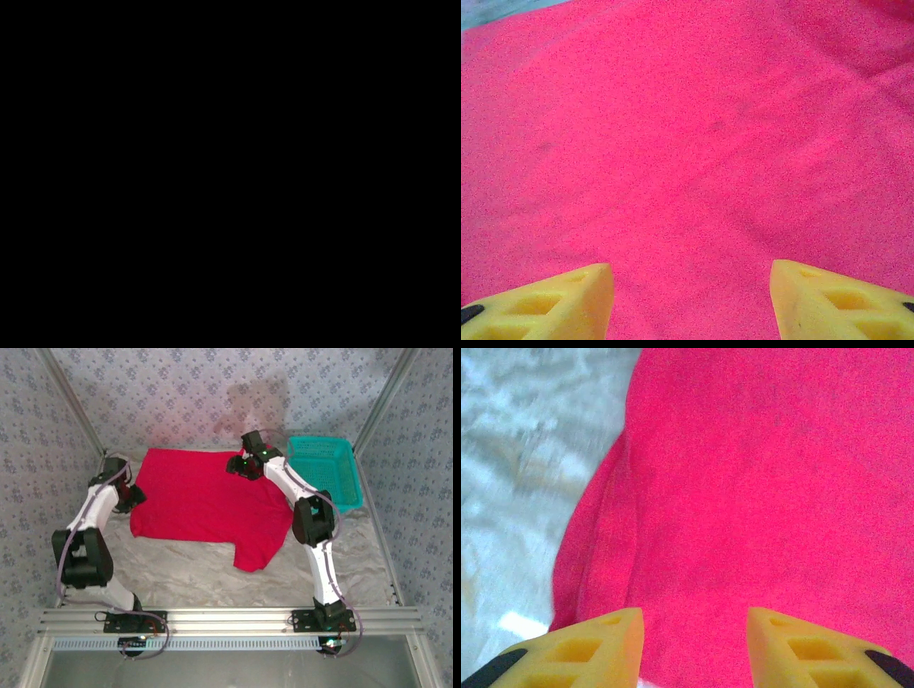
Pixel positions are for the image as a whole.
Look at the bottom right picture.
[INFO] the red cloth at <758, 490> side relative to gripper (left/right): right
[INFO] lens-to-red cloth at <758, 490> distance (millimetres): 209
[INFO] up/down move to align with the red cloth at <758, 490> (tool frame) (millimetres; use signs: + is down): -1
